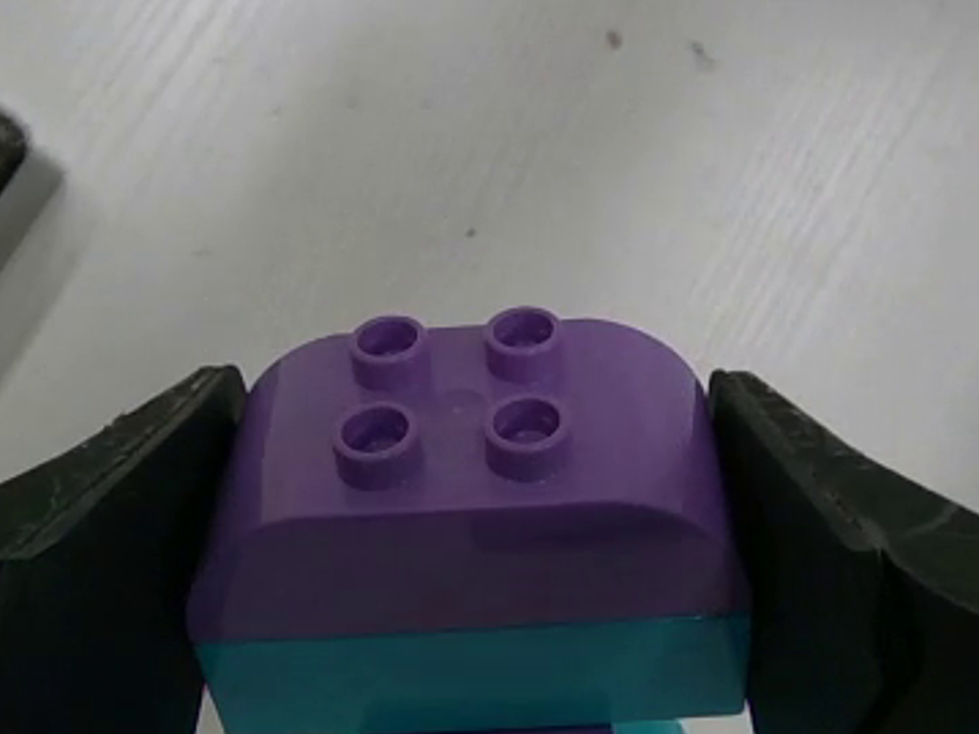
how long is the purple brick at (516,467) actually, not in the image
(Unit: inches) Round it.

Approx. 2 in

